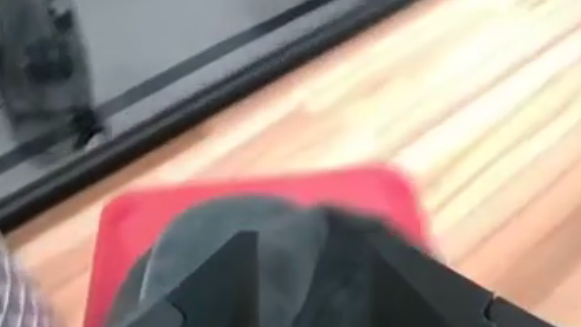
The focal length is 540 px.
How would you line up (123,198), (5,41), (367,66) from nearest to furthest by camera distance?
(123,198) < (367,66) < (5,41)

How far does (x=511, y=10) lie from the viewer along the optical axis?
1.844 feet

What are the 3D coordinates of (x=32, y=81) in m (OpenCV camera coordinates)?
(-0.672, -0.213, 1.374)

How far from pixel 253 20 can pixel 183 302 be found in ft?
7.18

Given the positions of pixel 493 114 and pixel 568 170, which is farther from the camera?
pixel 493 114

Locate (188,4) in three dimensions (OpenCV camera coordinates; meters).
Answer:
(-0.433, -0.670, 2.265)

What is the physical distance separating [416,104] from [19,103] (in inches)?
51.08

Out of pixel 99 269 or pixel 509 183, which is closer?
pixel 99 269

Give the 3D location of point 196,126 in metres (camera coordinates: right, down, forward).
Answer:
(-0.082, -0.032, 0.466)

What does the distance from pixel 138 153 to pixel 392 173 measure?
21.7cm

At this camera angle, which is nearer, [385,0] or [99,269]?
[99,269]

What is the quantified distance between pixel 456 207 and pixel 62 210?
11.73 inches

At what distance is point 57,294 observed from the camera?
365 mm

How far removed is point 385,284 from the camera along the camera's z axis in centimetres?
9.0

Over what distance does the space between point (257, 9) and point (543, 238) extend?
6.557 ft

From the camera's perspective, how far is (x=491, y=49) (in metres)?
0.52

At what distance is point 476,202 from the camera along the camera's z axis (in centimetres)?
40.5

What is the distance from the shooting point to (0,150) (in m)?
1.64

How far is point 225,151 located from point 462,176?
0.616ft

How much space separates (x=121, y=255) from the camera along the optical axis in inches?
12.45

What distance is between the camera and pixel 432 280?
8.1 centimetres

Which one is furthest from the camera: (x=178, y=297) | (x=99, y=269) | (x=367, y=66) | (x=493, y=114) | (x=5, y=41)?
(x=5, y=41)

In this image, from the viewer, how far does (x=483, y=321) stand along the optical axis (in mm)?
68
